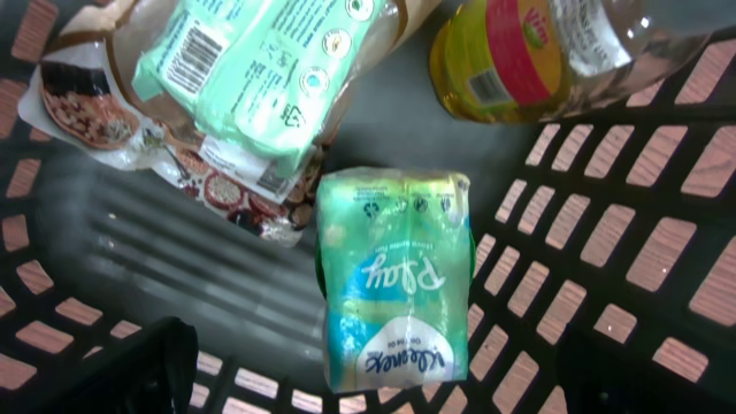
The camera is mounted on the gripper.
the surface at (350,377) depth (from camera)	13 centimeters
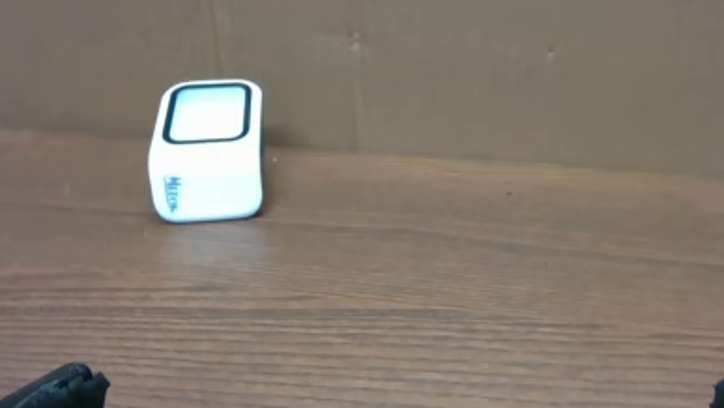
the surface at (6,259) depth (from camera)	50 centimeters
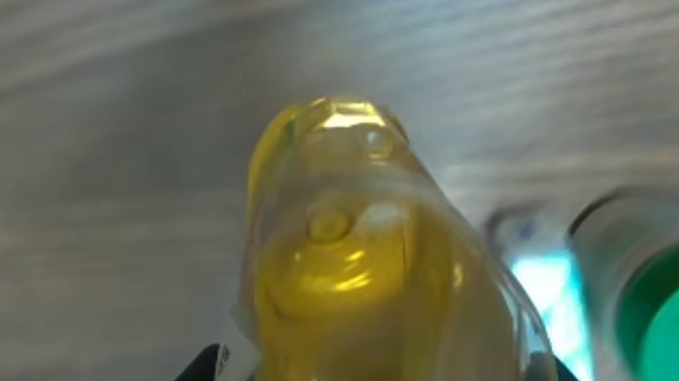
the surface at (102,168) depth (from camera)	30 centimeters
